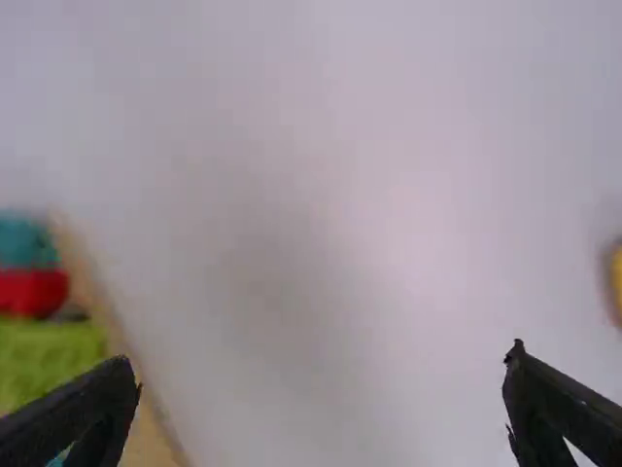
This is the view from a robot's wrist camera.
What is the depth value of the point at (346, 353)? Roughly is fine. Tell me briefly.
Close to 0.24 m.
I'm wondering how far the point at (177, 362) is from the point at (155, 77). Roughly is fine. Tell me briefly.
That's roughly 0.18 m.
What is the distance between the camera and the point at (29, 263)? Roughly is fine. Tell me briefly.
0.22 m.
What depth does the camera see the point at (177, 362) at? Roughly is fine. Tell me briefly.
Estimated at 0.24 m.
Estimate how far from the lens the point at (155, 77) is. Roughly is fine. Tell me briefly.
I'd say 0.24 m.
At what distance from the camera does the point at (419, 306) appear? Roughly is fine. Tell me briefly.
The point at (419, 306) sits about 0.24 m away.
I'm wondering how far the point at (29, 263) is from the point at (346, 353). Roughly is fine. Tell me briefly.
Roughly 0.19 m.
